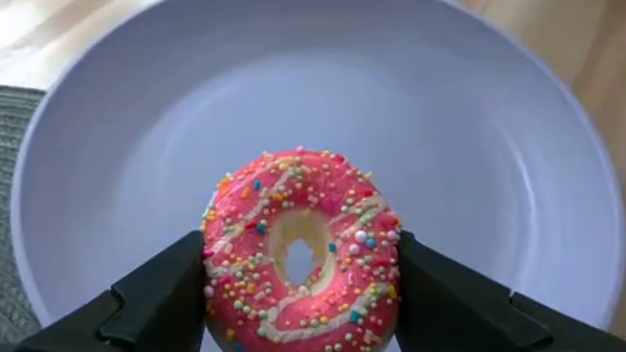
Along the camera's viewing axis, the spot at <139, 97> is 7.5 in out.
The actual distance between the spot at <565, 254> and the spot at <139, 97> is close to 6.7 in.
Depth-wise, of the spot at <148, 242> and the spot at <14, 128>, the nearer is the spot at <148, 242>.
